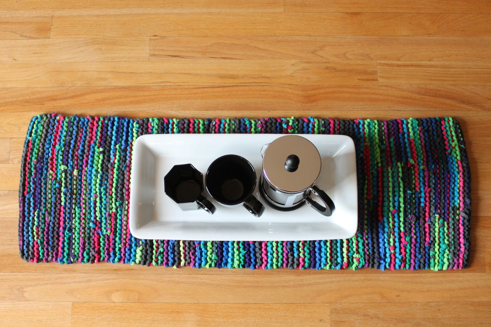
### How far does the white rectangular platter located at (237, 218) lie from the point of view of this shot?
73.4cm.

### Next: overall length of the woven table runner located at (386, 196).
91.5cm.

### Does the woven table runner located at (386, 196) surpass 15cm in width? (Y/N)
Y.

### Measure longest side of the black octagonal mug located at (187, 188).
10.6cm.

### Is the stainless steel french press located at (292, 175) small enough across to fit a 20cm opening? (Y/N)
Y.

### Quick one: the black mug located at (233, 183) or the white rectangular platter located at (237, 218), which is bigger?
The white rectangular platter.

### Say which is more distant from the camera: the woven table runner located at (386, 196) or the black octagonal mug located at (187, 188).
The woven table runner.

